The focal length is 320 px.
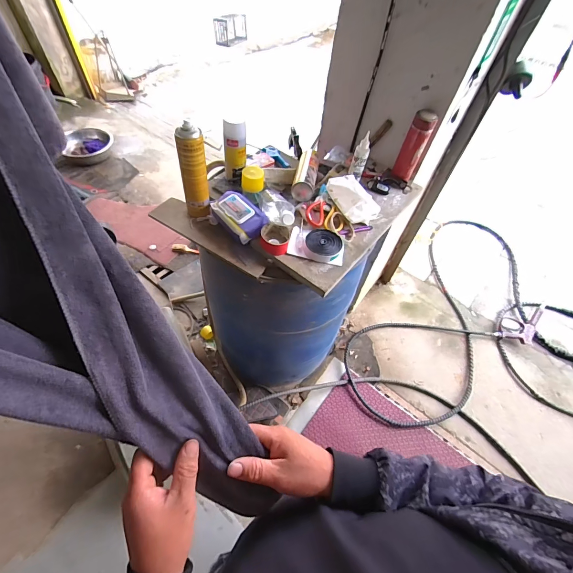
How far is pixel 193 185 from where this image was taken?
81.1cm

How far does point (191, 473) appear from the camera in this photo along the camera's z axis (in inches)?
14.14

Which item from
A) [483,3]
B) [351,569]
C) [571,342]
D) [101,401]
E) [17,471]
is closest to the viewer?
[351,569]

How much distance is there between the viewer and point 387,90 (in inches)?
37.08

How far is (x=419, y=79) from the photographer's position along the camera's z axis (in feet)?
2.868

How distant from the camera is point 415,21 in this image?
79.6 cm

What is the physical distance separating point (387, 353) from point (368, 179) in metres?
1.068

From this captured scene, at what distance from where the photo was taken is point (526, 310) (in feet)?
6.458

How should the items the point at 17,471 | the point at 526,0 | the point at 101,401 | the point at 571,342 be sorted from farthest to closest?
the point at 571,342 > the point at 17,471 > the point at 526,0 > the point at 101,401

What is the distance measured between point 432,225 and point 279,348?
5.018 feet

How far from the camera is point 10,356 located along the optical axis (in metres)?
0.294

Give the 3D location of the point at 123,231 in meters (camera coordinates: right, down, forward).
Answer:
(-1.094, -0.371, 2.124)

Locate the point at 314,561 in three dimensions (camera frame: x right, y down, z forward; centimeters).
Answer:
(2.6, 24.8, 28.4)

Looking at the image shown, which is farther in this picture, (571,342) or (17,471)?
(571,342)

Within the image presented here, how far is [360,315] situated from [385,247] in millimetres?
428

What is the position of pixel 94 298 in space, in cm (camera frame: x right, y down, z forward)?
(-20.8, 1.3, 34.1)

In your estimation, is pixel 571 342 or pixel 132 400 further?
pixel 571 342

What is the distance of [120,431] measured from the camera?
1.103ft

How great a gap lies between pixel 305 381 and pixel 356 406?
10.89 inches

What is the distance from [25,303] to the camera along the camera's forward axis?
353mm

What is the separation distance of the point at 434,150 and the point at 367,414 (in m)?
1.224

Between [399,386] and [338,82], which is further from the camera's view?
[399,386]

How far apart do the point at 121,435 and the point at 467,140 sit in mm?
1397
